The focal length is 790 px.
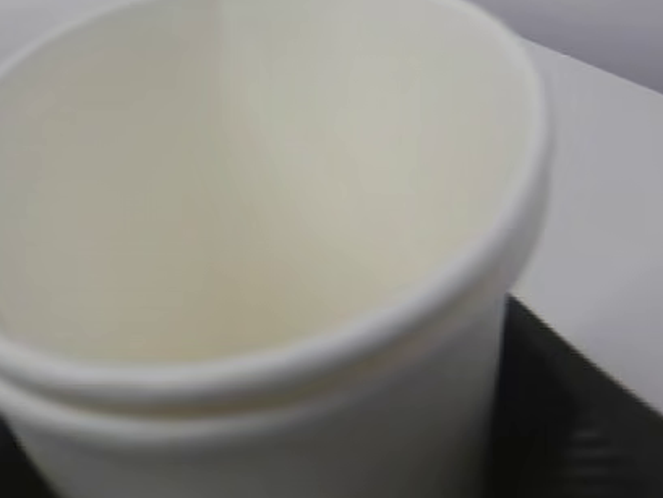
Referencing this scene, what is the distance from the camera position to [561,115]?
0.33 m

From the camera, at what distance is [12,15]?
47.8 centimetres

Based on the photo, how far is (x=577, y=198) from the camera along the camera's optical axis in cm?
28.9

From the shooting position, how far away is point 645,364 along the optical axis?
0.23 m

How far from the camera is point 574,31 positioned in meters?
0.39

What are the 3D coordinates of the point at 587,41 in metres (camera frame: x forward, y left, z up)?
(0.386, -0.124, 0.100)

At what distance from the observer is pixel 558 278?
0.853ft

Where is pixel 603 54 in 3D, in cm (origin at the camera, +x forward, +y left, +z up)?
(38.2, -13.0, 9.3)

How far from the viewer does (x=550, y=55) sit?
1.213 ft

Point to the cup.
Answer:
[237,284]

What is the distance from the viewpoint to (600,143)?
31.1 cm
